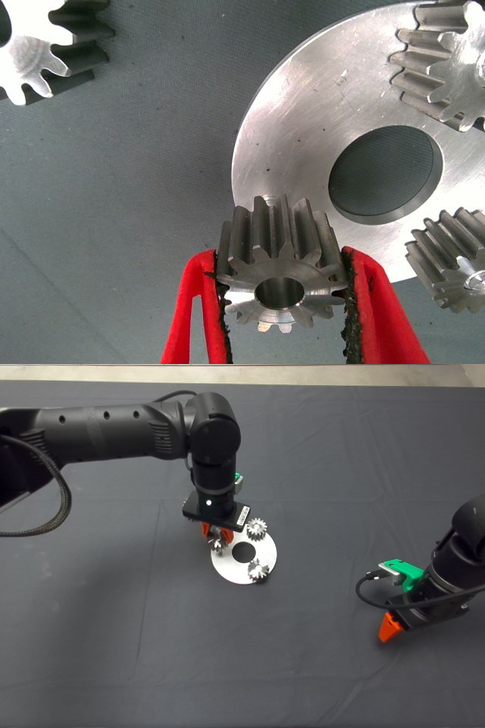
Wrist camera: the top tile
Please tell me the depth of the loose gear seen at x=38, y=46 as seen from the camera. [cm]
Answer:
Depth: 8.3 centimetres.
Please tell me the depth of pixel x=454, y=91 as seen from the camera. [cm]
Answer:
Depth: 8.7 centimetres.
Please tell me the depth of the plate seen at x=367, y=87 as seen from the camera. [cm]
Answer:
Depth: 11.2 centimetres.
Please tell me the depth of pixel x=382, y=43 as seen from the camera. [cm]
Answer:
Depth: 10.4 centimetres.
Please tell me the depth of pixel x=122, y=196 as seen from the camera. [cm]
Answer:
Depth: 14.4 centimetres.
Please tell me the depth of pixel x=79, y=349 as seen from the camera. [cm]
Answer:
Depth: 20.7 centimetres.
